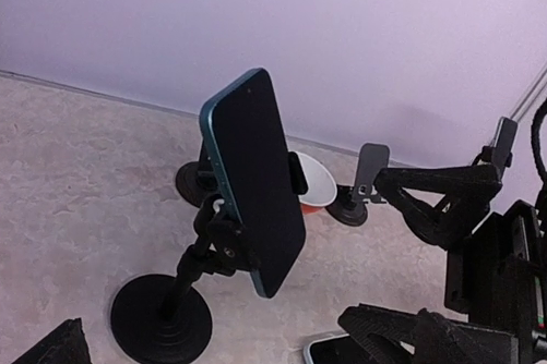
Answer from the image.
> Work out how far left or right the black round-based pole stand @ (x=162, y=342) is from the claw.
Left 8.7 centimetres.
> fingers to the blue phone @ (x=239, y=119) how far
13.6 centimetres.
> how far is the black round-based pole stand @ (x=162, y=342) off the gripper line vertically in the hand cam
Down 24.6 centimetres.
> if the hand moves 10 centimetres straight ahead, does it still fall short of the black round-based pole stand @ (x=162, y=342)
Yes.
